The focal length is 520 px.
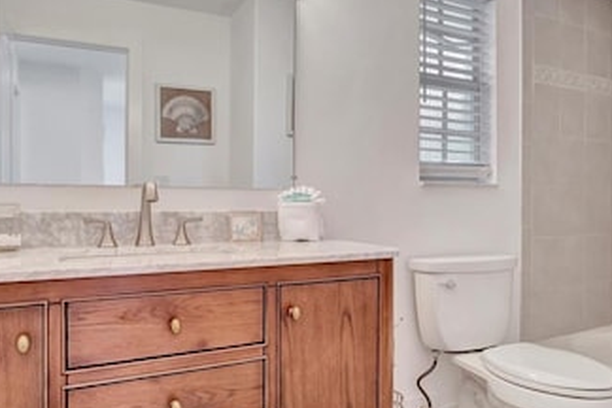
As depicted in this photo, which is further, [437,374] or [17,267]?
[437,374]

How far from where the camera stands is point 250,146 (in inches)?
73.5

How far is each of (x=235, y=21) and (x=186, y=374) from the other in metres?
1.20

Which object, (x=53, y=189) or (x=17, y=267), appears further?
(x=53, y=189)

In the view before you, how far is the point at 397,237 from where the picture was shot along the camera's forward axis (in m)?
2.15

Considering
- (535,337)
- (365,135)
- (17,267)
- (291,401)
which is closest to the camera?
(17,267)

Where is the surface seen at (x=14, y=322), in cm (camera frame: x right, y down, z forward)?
(-57, 23, 111)

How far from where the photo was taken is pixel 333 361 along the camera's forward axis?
56.5 inches

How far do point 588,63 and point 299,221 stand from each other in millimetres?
1948

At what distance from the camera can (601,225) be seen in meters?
2.74

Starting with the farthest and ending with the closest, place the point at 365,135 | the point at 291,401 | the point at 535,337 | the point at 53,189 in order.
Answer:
the point at 535,337
the point at 365,135
the point at 53,189
the point at 291,401

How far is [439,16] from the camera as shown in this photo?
2.31 m

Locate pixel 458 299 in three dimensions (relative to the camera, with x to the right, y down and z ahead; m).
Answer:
(0.61, 0.38, 2.02)

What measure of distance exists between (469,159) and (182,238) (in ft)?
4.53

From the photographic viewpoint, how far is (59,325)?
1139 millimetres

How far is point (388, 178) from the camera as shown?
213 centimetres

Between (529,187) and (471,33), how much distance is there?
2.61 ft

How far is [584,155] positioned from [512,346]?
4.24 feet

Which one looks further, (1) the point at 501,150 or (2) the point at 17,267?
(1) the point at 501,150

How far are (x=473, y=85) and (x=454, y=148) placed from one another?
317 millimetres

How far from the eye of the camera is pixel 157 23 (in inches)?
69.5

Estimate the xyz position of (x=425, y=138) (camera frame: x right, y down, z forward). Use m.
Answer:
(0.55, -0.29, 2.30)

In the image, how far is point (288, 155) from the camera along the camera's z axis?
192 centimetres
